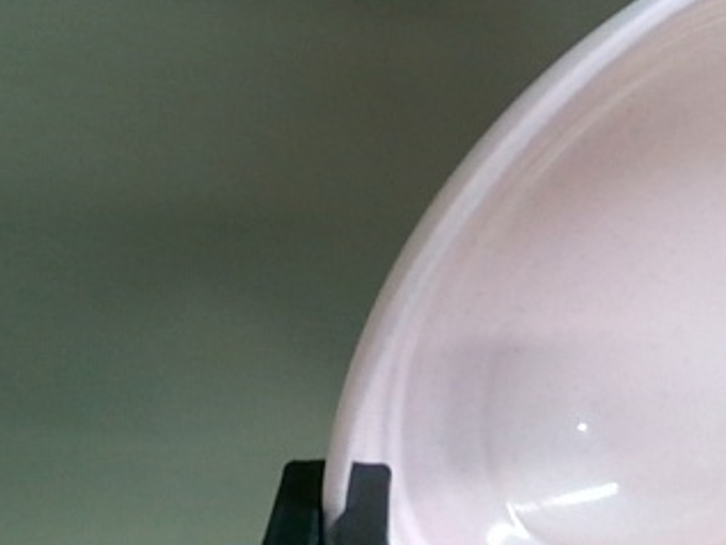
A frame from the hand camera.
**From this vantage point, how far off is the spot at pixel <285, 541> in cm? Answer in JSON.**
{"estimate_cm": 13.7}

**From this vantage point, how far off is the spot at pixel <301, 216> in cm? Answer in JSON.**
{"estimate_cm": 29.5}

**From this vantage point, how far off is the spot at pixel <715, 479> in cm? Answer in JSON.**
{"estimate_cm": 19.7}

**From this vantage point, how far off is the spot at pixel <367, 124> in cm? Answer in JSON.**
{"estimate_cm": 28.0}

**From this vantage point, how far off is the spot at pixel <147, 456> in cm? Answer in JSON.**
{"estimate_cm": 34.1}

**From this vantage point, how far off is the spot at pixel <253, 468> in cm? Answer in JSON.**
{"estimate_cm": 35.0}

